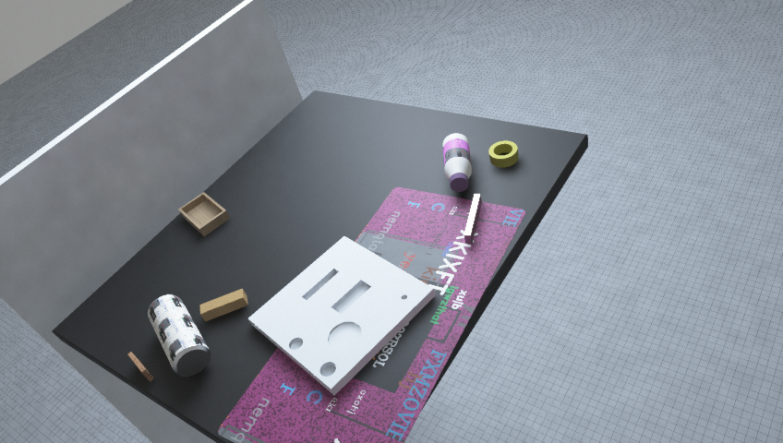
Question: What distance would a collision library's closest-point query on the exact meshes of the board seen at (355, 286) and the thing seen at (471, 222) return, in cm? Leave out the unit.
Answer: 10

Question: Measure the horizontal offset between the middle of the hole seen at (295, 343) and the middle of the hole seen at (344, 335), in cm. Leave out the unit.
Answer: 7

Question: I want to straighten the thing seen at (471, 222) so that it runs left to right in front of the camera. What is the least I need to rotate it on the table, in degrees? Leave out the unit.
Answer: 75

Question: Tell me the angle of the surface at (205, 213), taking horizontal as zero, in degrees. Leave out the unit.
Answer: 0

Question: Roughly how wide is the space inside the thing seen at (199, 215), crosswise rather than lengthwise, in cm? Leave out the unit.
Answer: 5

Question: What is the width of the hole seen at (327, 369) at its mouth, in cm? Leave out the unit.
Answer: 2

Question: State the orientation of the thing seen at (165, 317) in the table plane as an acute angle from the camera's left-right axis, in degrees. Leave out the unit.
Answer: 56

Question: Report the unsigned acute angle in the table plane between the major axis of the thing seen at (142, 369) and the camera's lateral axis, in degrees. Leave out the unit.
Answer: 46

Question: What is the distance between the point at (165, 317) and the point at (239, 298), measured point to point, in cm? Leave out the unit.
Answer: 11

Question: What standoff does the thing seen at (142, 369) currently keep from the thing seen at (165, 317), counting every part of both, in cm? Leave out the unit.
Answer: 3

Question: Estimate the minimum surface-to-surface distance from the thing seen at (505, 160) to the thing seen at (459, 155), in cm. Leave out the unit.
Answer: 3

